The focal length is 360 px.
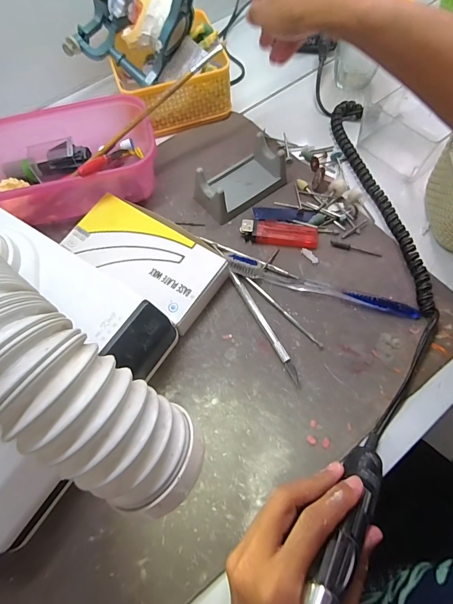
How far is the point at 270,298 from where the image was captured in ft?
1.144

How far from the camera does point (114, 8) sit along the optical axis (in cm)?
37.7

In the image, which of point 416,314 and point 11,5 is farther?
point 11,5

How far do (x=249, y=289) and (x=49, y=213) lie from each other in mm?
238

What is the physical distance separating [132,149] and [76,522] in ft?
1.275

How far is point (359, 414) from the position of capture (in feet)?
0.989

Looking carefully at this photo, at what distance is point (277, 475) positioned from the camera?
28.5cm

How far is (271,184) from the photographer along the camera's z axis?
408 millimetres

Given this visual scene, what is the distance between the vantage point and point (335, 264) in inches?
14.43

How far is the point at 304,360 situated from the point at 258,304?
0.068 m

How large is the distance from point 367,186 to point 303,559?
361 mm

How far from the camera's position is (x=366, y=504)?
0.232m

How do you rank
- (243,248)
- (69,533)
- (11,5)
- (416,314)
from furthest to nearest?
(11,5), (243,248), (416,314), (69,533)

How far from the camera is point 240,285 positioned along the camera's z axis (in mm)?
353

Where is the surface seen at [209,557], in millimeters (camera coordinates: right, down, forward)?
(-12, 188, 263)

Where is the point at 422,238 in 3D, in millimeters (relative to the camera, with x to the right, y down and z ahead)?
(209, -68, 381)

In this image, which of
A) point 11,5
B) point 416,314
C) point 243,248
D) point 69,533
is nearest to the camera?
point 69,533

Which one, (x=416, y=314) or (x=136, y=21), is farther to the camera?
(x=136, y=21)

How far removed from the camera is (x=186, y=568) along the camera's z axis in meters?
0.260

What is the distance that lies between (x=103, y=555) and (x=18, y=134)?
1.372 feet

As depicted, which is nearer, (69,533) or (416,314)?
(69,533)

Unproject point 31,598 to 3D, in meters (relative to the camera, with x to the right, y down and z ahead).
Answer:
(-0.140, 0.213, 0.257)

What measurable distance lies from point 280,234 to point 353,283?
90mm
